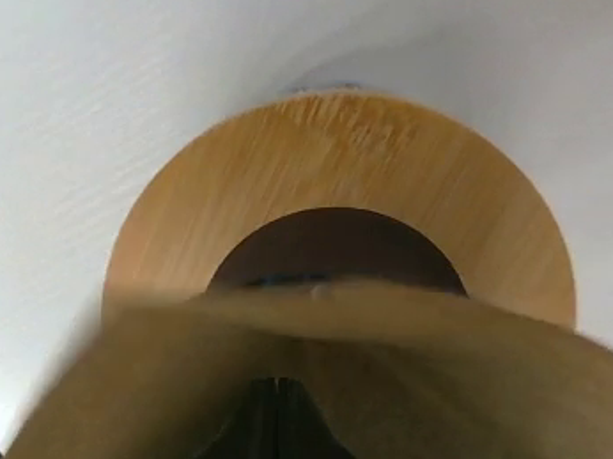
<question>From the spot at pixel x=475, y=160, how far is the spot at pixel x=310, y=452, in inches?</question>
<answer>approx. 3.6 inches</answer>
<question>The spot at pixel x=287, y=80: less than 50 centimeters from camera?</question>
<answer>yes</answer>
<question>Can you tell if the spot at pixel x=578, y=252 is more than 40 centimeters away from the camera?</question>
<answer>no</answer>
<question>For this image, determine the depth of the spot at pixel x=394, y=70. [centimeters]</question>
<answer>approx. 26.3 centimeters</answer>
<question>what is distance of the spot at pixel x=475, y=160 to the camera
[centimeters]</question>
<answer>approx. 16.2 centimeters</answer>
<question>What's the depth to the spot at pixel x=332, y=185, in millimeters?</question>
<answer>approx. 166 millimeters</answer>
